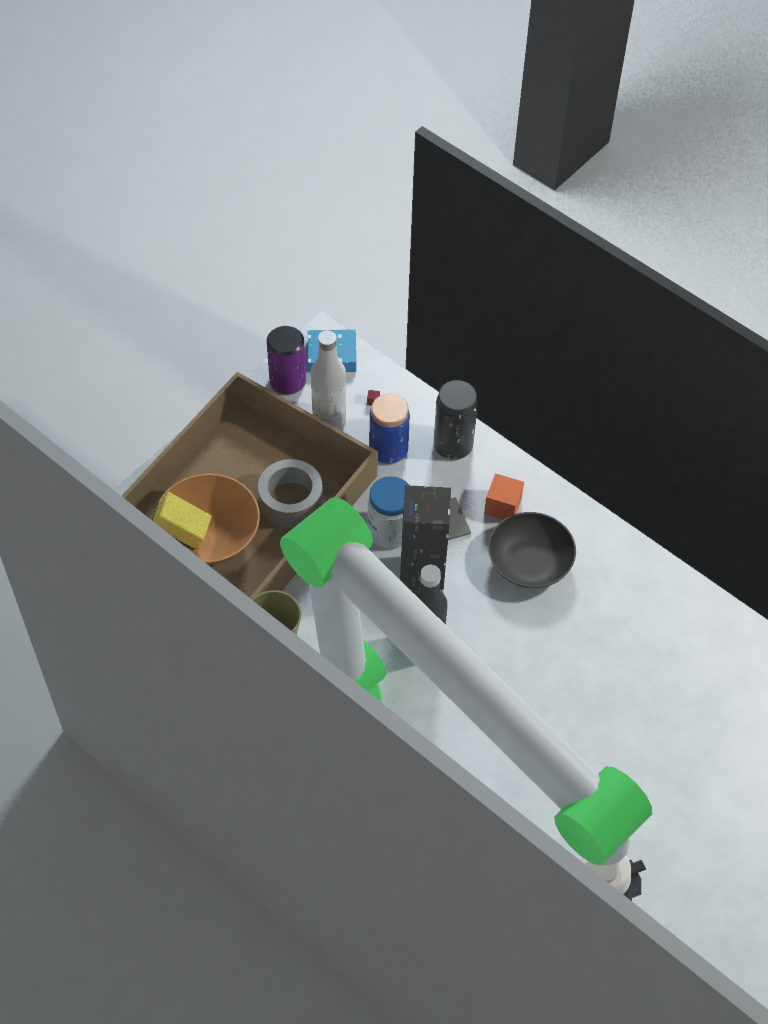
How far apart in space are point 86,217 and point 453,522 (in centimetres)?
165.0

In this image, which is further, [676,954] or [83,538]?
[83,538]

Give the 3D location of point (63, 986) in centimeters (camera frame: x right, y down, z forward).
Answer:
(-58.3, 86.3, 291.9)

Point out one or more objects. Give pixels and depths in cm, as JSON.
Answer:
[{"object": "box", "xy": [424, 532], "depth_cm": 250.7}]

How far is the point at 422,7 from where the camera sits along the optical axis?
172.35 inches

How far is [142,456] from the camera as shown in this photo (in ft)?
11.670

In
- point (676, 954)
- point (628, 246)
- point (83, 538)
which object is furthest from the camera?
point (628, 246)

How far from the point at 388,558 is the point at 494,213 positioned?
2.217 feet

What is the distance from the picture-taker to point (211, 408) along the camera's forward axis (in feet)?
9.144

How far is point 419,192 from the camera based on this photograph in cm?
301.5

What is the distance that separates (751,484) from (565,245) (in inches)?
21.64

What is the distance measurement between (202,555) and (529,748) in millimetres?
832

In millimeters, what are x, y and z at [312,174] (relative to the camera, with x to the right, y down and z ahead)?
(-180, -848, 4031)

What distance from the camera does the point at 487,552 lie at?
2712 mm

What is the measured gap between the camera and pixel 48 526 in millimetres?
2330

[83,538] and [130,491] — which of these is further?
[130,491]

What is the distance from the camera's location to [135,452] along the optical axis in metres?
3.562

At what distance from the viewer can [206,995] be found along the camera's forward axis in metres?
2.914
